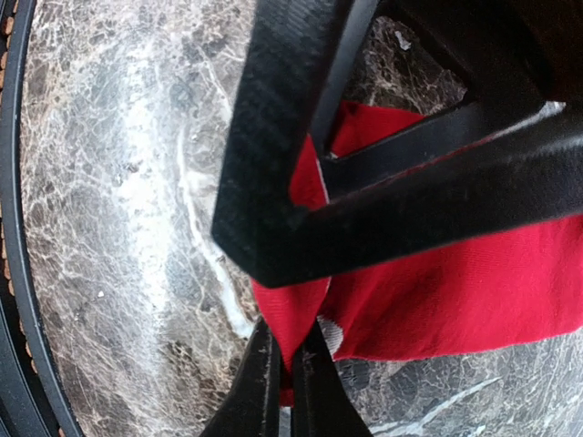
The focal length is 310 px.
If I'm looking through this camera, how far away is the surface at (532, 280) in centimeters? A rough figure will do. 10 centimeters
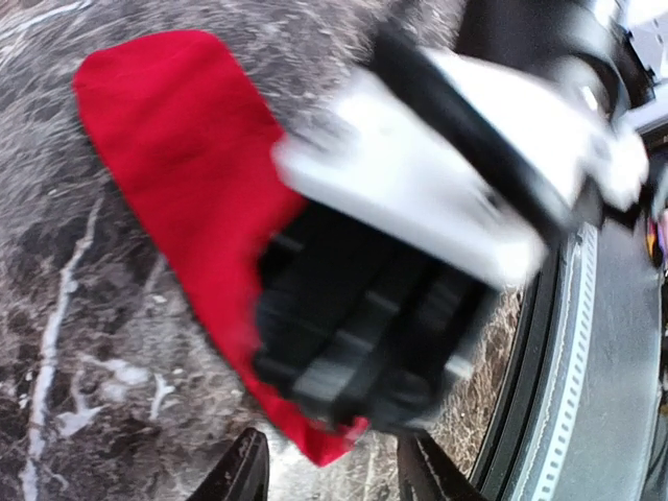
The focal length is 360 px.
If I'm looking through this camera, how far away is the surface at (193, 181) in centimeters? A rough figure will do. 14 centimeters
